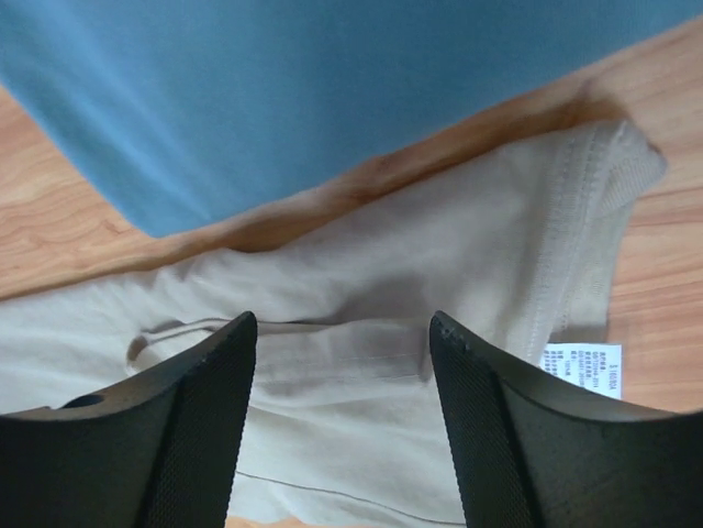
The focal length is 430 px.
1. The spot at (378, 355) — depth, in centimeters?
16.6 centimeters
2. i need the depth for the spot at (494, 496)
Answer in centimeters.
8.6 centimeters
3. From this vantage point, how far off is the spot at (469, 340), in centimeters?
11.3 centimeters
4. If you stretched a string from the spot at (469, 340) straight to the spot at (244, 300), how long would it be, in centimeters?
10.7 centimeters
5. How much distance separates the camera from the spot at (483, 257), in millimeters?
154 millimeters
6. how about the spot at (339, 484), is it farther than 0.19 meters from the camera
yep
